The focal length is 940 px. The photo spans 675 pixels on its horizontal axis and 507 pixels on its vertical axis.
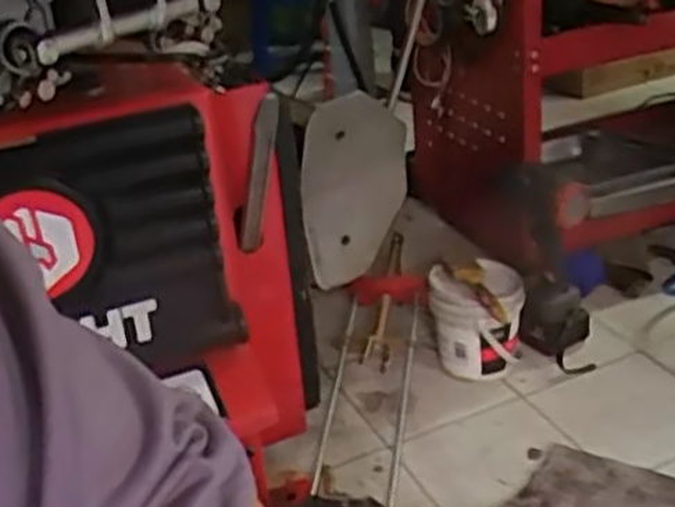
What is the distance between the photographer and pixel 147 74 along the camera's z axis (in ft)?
2.762

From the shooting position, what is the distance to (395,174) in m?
1.109

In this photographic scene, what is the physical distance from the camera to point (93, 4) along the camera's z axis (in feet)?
2.271

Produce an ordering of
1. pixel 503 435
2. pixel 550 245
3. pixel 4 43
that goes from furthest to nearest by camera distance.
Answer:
pixel 550 245, pixel 503 435, pixel 4 43

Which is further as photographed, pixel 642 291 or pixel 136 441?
pixel 642 291

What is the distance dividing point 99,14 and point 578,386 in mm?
812

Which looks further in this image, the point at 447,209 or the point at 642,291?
the point at 447,209

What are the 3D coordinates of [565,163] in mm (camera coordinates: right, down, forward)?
(396, -157, 1614)

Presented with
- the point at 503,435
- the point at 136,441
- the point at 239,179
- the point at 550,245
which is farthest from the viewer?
the point at 550,245

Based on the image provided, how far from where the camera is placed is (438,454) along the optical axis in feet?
3.750

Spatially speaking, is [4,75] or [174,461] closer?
[174,461]

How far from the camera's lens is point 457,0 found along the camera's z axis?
1.311 m

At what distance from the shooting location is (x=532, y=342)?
51.41 inches

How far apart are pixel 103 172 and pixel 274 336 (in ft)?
2.052

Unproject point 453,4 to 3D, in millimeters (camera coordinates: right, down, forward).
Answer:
(166, -355, 1327)

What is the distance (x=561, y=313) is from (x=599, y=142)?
0.443 m

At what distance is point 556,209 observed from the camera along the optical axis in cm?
123.5

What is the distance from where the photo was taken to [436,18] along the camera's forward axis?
1.367 meters

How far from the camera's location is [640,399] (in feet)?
3.911

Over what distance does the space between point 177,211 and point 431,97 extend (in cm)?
74.5

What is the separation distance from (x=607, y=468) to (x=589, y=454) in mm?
25

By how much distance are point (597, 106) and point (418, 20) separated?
985 millimetres

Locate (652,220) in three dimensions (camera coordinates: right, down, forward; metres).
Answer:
(0.493, -0.052, 1.456)
